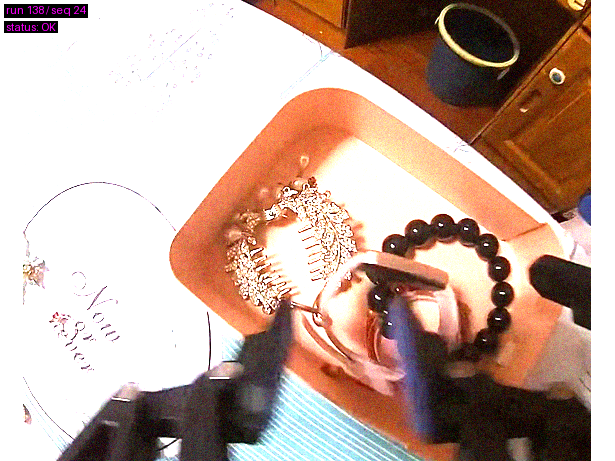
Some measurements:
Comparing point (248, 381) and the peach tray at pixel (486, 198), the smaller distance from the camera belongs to point (248, 381).
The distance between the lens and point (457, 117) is 0.929 meters.
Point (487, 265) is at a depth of 0.181 meters.
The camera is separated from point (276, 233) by 0.193 meters.
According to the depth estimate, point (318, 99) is 0.170 meters from the camera.
